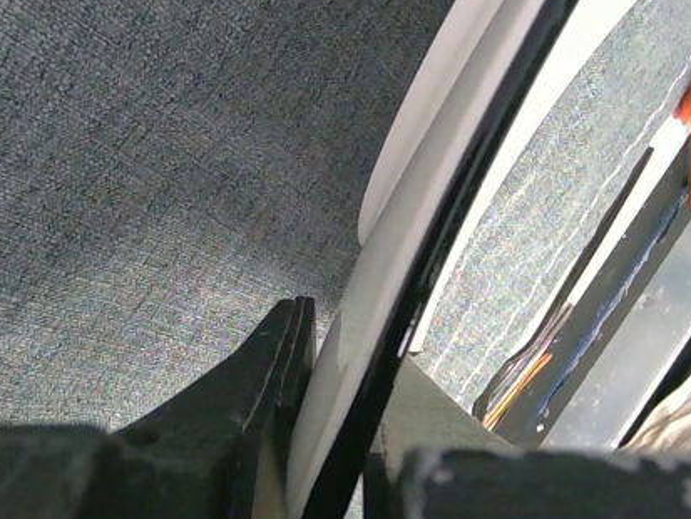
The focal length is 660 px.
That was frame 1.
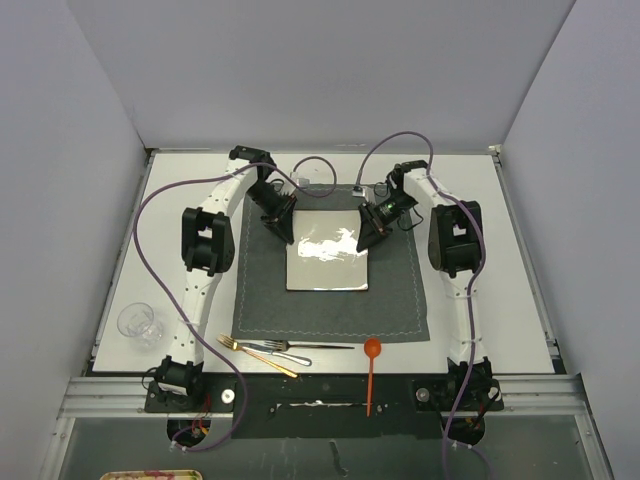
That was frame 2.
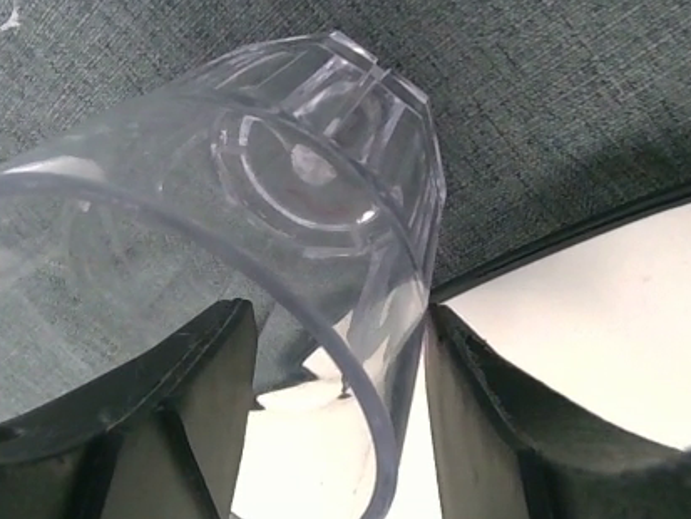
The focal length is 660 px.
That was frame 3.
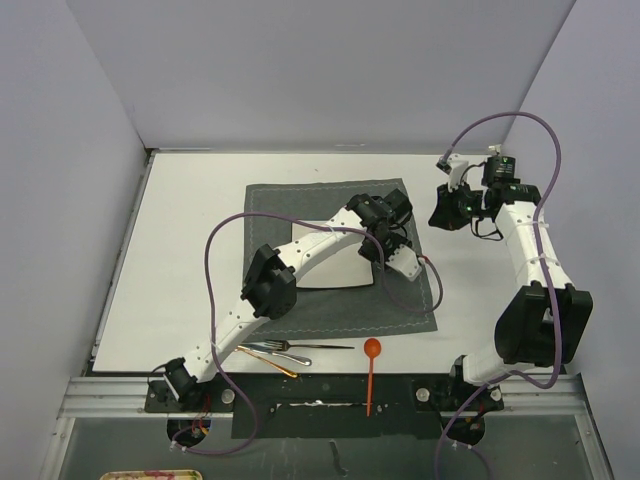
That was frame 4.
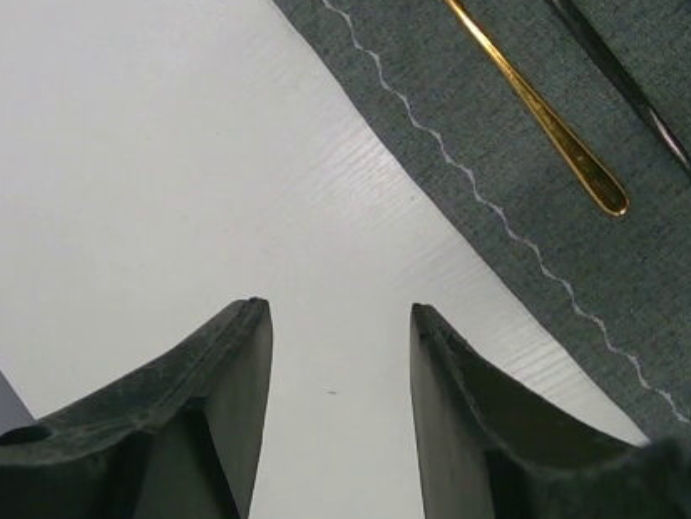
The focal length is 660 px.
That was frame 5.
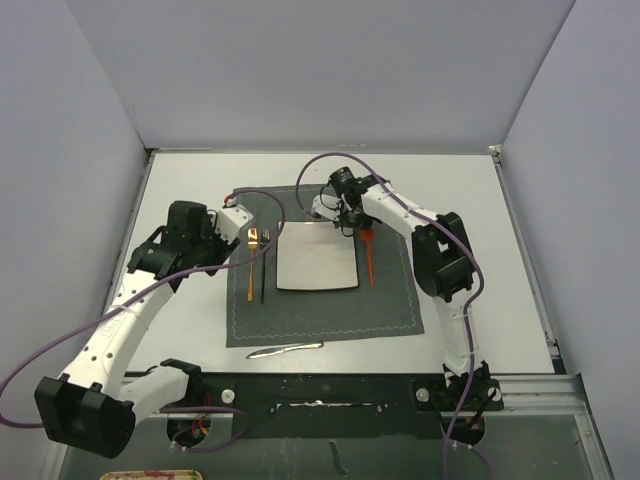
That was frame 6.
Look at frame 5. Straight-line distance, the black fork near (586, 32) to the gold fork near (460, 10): 5.3 cm.
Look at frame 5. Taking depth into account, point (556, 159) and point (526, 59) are 4.5 cm apart.
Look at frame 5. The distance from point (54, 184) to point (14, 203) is 3.4 cm.
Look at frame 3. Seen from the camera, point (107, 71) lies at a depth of 17.6 cm.
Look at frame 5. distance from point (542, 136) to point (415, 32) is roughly 7.2 cm
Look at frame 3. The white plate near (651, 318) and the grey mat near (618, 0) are 7.2 cm apart.
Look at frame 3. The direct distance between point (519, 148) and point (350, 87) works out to 4.2 cm.
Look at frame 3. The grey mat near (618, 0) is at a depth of 12.8 cm.
